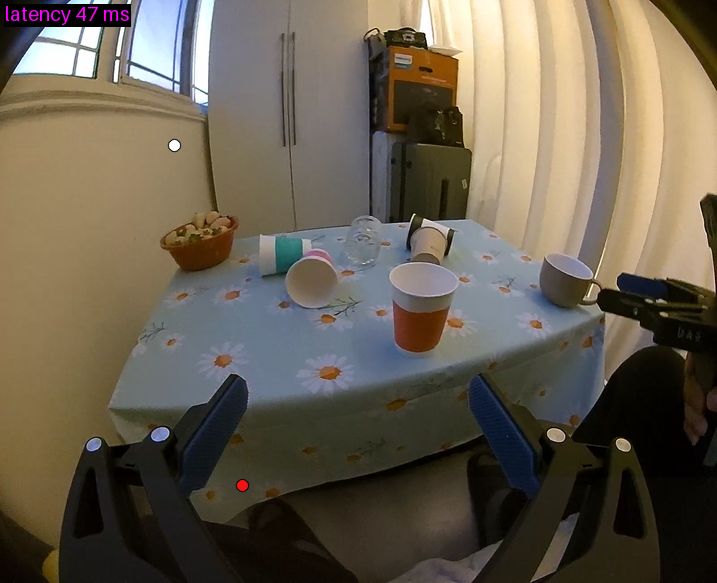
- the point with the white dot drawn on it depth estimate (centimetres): 90.6
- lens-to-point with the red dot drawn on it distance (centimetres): 31.5
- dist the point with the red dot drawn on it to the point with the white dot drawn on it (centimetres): 132.9
